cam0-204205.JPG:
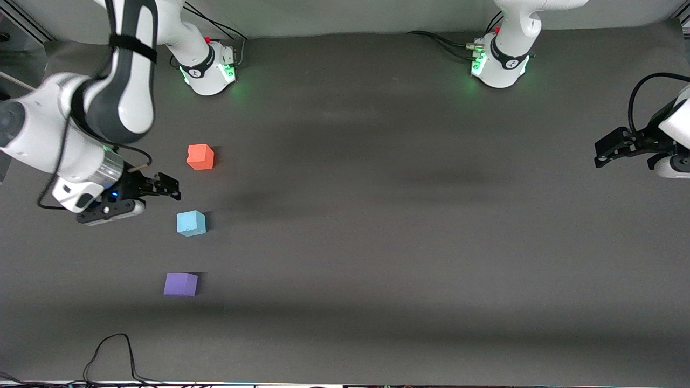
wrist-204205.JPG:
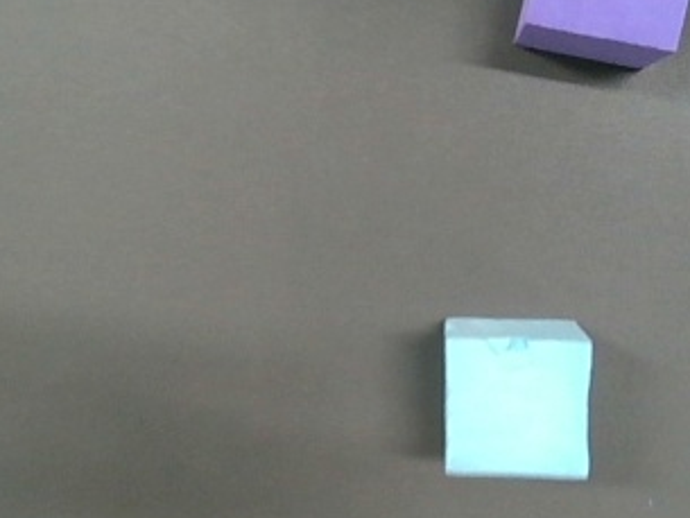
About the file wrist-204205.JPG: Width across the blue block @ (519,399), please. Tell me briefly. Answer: I'd put it at 6.3 cm.
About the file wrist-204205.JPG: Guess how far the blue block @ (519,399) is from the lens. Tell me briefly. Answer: The blue block @ (519,399) sits about 38.6 cm away.
